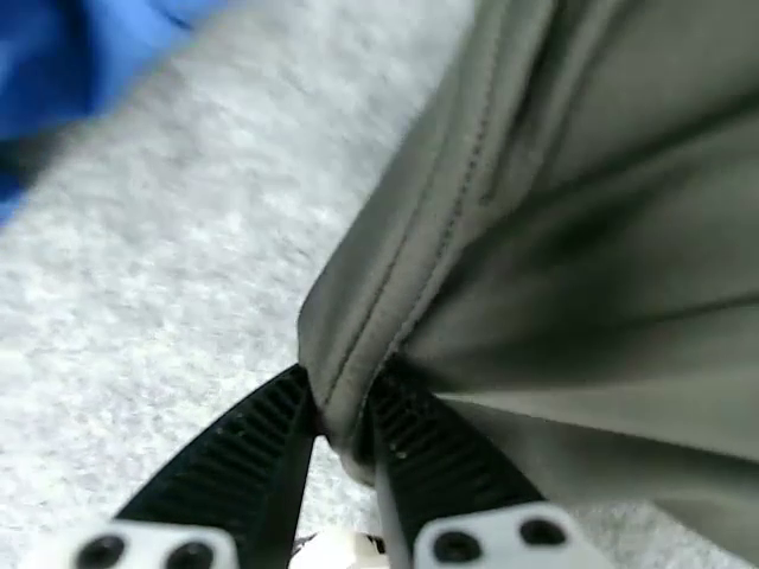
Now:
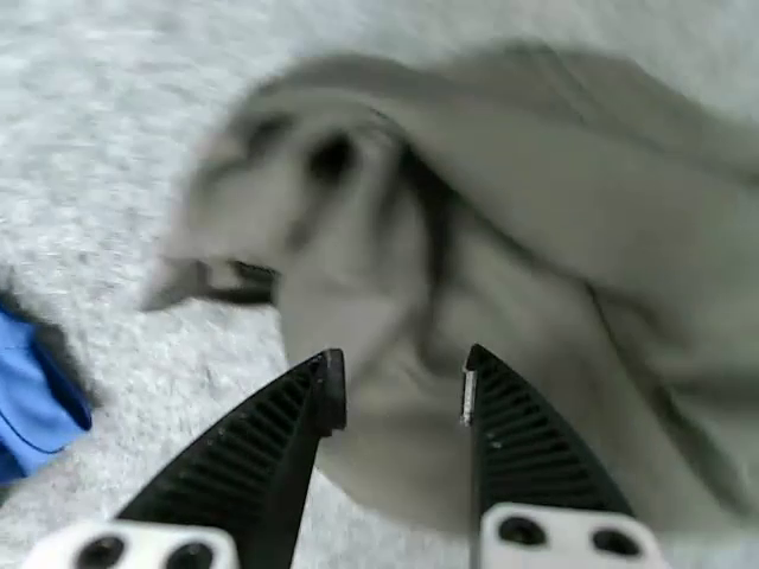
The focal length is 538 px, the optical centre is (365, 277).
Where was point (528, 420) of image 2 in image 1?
on the gripper
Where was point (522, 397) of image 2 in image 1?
on the gripper
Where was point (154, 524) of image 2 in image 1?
on the gripper
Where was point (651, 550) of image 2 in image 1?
on the gripper
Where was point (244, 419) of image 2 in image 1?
on the gripper
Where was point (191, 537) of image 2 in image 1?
on the gripper
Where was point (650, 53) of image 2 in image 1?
out of view
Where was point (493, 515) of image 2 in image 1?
on the gripper
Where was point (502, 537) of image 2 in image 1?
on the gripper
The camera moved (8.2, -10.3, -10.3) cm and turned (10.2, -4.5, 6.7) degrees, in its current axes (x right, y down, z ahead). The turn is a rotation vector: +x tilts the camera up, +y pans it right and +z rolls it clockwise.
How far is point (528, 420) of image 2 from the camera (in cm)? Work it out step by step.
Match in image 1: it moves with the camera, so can't triangulate
Depth ≈ 10.1 cm
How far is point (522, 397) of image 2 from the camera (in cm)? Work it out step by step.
Match in image 1: it moves with the camera, so can't triangulate
Depth ≈ 10.7 cm
